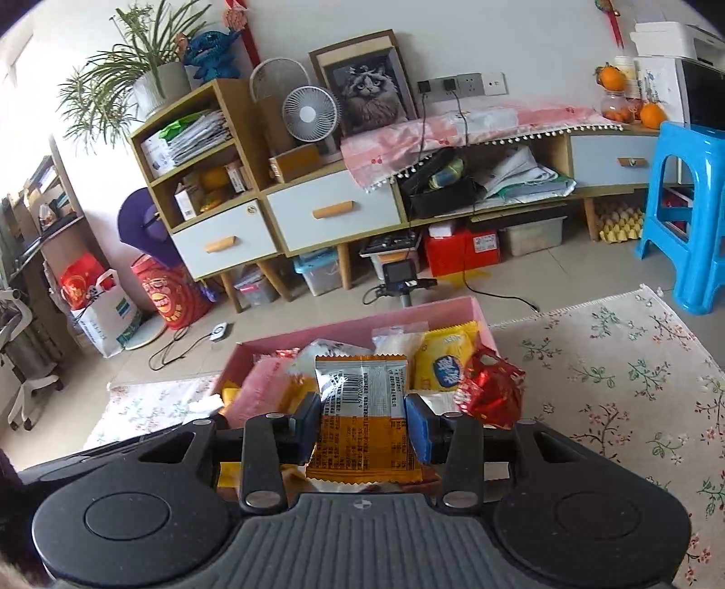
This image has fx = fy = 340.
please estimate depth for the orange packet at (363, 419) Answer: 13.0 cm.
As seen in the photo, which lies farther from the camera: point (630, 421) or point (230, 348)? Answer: Point (230, 348).
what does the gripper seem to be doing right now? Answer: It seems to be picking a packet out of, or placing it into, a bin of packaged items.
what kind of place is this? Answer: It looks like a lived-in room at home, with a low cabinet and shelves along the wall.
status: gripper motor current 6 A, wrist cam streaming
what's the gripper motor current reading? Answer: 6 A
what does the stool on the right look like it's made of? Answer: molded plastic
